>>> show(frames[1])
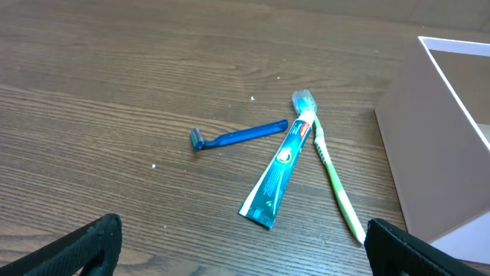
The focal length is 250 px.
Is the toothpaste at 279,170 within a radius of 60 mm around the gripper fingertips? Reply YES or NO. NO
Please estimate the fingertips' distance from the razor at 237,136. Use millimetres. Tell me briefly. Close to 191 mm.
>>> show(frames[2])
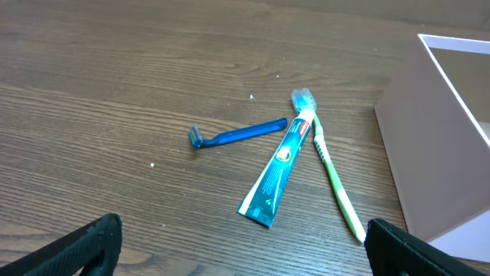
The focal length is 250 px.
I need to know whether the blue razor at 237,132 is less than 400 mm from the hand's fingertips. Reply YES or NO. YES
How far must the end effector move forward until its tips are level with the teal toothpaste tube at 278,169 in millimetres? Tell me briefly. Approx. 134 mm.
